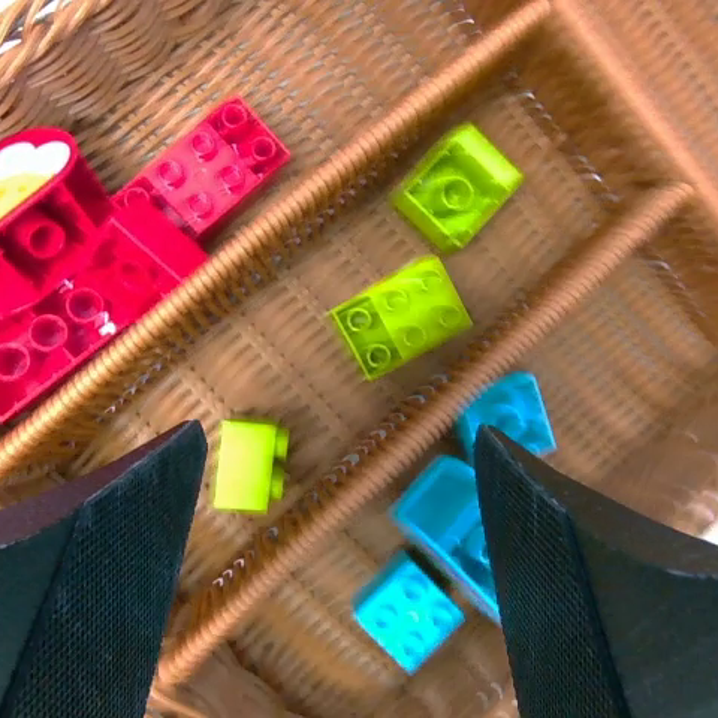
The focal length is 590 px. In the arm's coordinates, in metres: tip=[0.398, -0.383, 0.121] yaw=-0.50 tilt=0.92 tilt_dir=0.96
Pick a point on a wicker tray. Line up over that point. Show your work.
Wicker tray: pixel (655, 272)
Going straight down, the gripper lands at: (314, 412)
Gap right in the picture ≈ 0.153 m
Gap up in the picture ≈ 0.064 m
Picture right, in the arm's axes = (cos(yaw), sin(yaw)) = (cos(-0.50), sin(-0.50)) = (0.878, -0.479)
Picture up, in the arm's axes = (-sin(yaw), cos(yaw)) = (0.479, 0.878)
Move = gap right × picture right + gap up × picture up = 0.153 × (0.878, -0.479) + 0.064 × (0.479, 0.878) = (0.165, -0.017) m
Target = tip + move = (0.398, -0.383) + (0.165, -0.017) = (0.563, -0.400) m
Distance to move = √(0.165² + (-0.017)²) = 0.166 m
Lined up before moving (within 0.02 m)? 0.166 ≥ 0.02, so no
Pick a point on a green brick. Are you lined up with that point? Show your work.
Green brick: pixel (462, 180)
Going straight down, the gripper lands at: (314, 412)
Gap right in the picture ≈ 0.054 m
Gap up in the picture ≈ 0.092 m
Picture right, in the arm's axes = (cos(yaw), sin(yaw)) = (cos(-0.50), sin(-0.50)) = (0.878, -0.479)
Picture up, in the arm's axes = (-sin(yaw), cos(yaw)) = (0.479, 0.878)
Move = gap right × picture right + gap up × picture up = 0.054 × (0.878, -0.479) + 0.092 × (0.479, 0.878) = (0.091, 0.055) m
Target = tip + move = (0.398, -0.383) + (0.091, 0.055) = (0.489, -0.328) m
Distance to move = √(0.091² + 0.055²) = 0.106 m
Lined up (within 0.02 m)? 0.106 ≥ 0.02, so no
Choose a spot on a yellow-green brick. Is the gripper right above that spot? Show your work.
Yellow-green brick: pixel (253, 448)
Going straight down, the gripper lands at: (314, 412)
Gap right in the picture ≈ -0.024 m
Gap up in the picture ≈ -0.011 m
Picture right, in the arm's axes = (cos(yaw), sin(yaw)) = (cos(-0.50), sin(-0.50)) = (0.878, -0.479)
Picture up, in the arm's axes = (-sin(yaw), cos(yaw)) = (0.479, 0.878)
Move = gap right × picture right + gap up × picture up = -0.024 × (0.878, -0.479) + (-0.011) × (0.479, 0.878) = (-0.026, 0.002) m
Target = tip + move = (0.398, -0.383) + (-0.026, 0.002) = (0.372, -0.381) m
Distance to move = √((-0.026)² + 0.002²) = 0.026 m
Lined up (within 0.02 m)? 0.026 ≥ 0.02, so no
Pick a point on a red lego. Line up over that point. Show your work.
Red lego: pixel (204, 178)
Going straight down, the gripper lands at: (314, 412)
Gap right in the picture ≈ -0.045 m
Gap up in the picture ≈ 0.089 m
Picture right, in the arm's axes = (cos(yaw), sin(yaw)) = (cos(-0.50), sin(-0.50)) = (0.878, -0.479)
Picture up, in the arm's axes = (-sin(yaw), cos(yaw)) = (0.479, 0.878)
Move = gap right × picture right + gap up × picture up = -0.045 × (0.878, -0.479) + 0.089 × (0.479, 0.878) = (0.003, 0.100) m
Target = tip + move = (0.398, -0.383) + (0.003, 0.100) = (0.401, -0.283) m
Distance to move = √(0.003² + 0.100²) = 0.100 m
Lined up before moving (within 0.02 m)? 0.100 ≥ 0.02, so no
